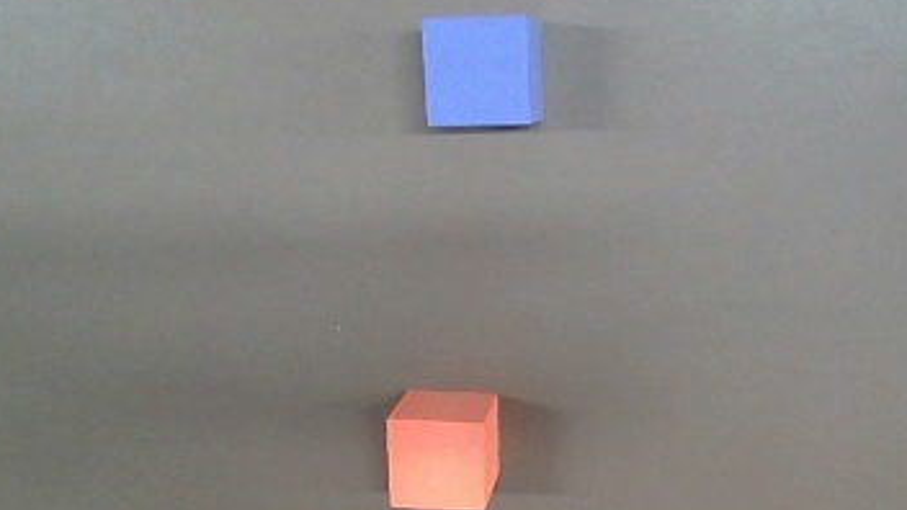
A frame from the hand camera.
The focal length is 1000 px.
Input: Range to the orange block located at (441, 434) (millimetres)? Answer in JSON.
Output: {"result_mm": 624}
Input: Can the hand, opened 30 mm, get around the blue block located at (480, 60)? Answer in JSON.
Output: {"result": false}
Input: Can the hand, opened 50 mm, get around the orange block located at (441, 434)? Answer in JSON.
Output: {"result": false}
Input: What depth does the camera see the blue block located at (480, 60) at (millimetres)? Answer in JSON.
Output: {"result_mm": 557}
